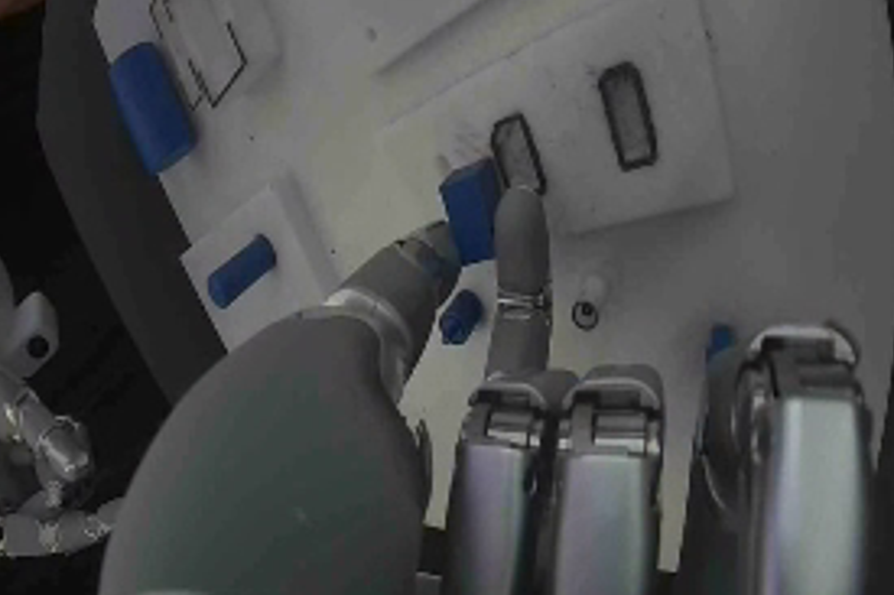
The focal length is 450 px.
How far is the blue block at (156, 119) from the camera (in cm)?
23.4
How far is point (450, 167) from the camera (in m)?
0.15
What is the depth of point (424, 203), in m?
0.17
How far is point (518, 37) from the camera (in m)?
0.13
